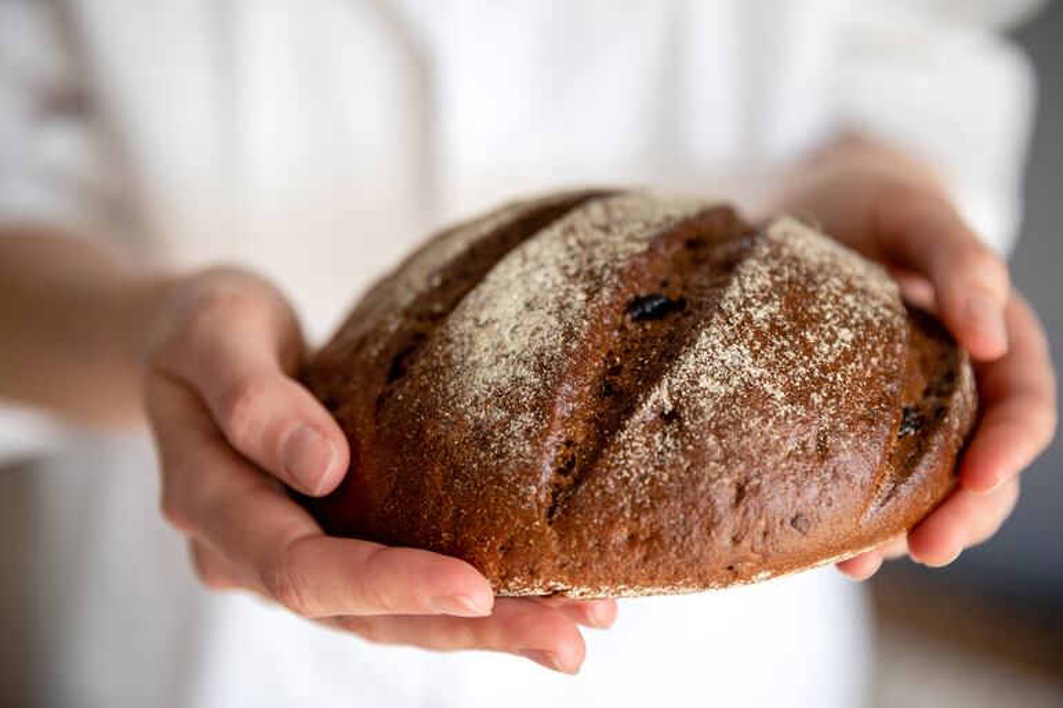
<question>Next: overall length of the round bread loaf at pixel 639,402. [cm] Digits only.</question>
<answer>19.0</answer>
